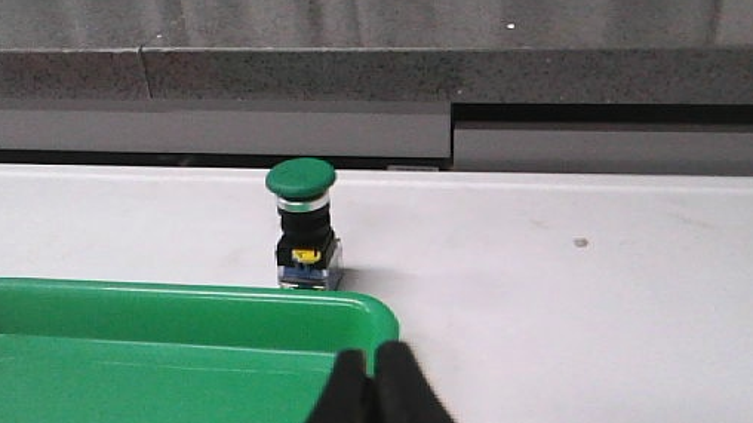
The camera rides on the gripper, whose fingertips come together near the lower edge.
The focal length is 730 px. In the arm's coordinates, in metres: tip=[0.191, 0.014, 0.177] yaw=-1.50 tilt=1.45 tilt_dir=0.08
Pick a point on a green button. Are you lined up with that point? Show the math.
Green button: at (300, 178)
Going straight down, the gripper lands: below the image
Offset right in the image ~ -0.044 m
Offset up in the image ~ 0.261 m
Image right, in the arm's axes = (cos(yaw), sin(yaw)) = (cos(-1.50), sin(-1.50)) = (0.071, -0.997)
Image up, in the arm's axes = (-sin(yaw), cos(yaw)) = (0.997, 0.071)
Move = offset right * image right + offset up * image up = -0.044 * (0.071, -0.997) + 0.261 * (0.997, 0.071) = (0.257, 0.062) m
Goal = tip + move = (0.191, 0.014) + (0.257, 0.062) = (0.448, 0.076) m
Distance to move = sqrt(0.257**2 + 0.062**2) = 0.264 m
Lined up (within 0.02 m)? 0.264 >= 0.02, so no
